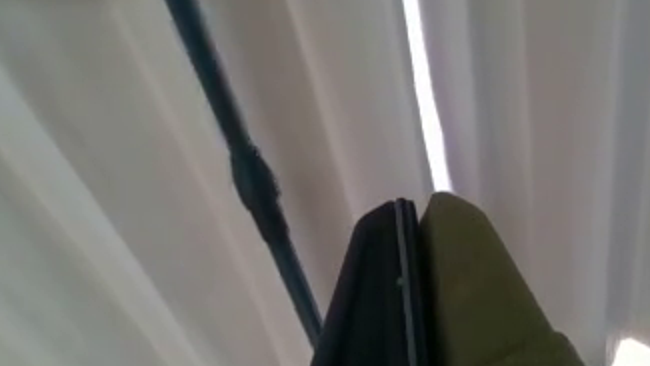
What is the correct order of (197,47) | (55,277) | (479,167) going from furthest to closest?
(55,277)
(479,167)
(197,47)

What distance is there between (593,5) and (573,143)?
19.2 cm

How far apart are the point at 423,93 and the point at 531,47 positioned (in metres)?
0.129

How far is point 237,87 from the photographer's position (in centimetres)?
70.1

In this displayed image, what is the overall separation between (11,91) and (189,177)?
0.688 feet

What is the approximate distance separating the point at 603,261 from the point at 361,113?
450 millimetres

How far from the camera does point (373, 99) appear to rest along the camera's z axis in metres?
0.724

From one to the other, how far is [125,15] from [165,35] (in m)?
0.039

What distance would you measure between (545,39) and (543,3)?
4.3 cm

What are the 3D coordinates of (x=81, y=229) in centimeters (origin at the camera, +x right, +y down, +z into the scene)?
(-30.4, 6.0, 85.3)

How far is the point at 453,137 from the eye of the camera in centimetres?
75.6

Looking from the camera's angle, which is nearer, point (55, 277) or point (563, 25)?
point (563, 25)

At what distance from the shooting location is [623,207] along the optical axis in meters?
0.875

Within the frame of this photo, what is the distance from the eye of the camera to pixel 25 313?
95.6cm

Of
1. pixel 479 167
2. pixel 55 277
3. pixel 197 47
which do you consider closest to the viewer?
pixel 197 47

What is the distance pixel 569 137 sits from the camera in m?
0.795

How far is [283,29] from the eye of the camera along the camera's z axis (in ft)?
2.276

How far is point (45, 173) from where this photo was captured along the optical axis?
2.541 ft

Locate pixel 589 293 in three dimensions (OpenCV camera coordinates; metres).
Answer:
(0.418, 0.172, 0.995)

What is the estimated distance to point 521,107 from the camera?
0.780 m

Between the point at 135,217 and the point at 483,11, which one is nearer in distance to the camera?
the point at 483,11

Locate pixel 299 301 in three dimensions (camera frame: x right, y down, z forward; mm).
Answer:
(-23, 116, 639)
